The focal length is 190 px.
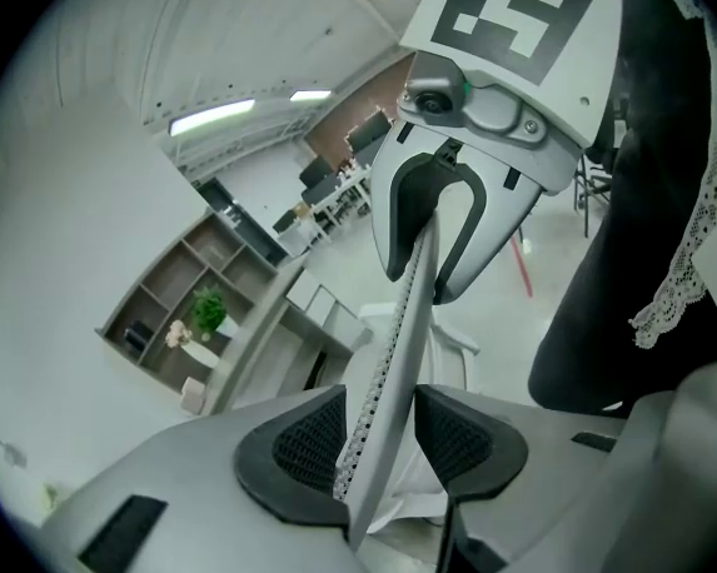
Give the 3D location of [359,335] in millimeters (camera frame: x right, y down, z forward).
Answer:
(6, 342, 1279)

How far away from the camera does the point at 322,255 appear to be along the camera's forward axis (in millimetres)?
3568

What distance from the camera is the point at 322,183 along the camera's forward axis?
2.847m

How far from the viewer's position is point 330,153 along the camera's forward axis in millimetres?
4826

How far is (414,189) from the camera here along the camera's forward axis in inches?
4.65

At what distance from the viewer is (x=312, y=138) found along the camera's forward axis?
4644 millimetres

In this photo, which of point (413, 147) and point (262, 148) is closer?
point (413, 147)

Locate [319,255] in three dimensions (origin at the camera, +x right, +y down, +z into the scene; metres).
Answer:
(-0.764, -0.603, 3.681)

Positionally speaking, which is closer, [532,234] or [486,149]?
[486,149]

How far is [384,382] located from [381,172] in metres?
0.128

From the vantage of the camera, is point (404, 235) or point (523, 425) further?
point (404, 235)

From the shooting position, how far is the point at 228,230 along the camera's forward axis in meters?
1.054

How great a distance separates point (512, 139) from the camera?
6.3 cm

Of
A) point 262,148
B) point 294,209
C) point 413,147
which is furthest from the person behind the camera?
point 262,148

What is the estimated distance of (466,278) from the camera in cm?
9.8

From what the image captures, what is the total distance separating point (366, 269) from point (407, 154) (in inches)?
82.35

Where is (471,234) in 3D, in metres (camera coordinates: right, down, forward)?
(0.059, -0.028, 0.089)

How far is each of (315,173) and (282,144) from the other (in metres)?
3.121

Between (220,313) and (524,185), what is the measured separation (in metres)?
1.111

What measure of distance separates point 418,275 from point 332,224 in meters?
4.619

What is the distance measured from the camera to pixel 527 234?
38.95 inches

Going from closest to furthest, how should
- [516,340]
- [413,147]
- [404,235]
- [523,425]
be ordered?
[523,425]
[413,147]
[404,235]
[516,340]

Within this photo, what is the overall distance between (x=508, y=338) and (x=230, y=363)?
1.273 meters
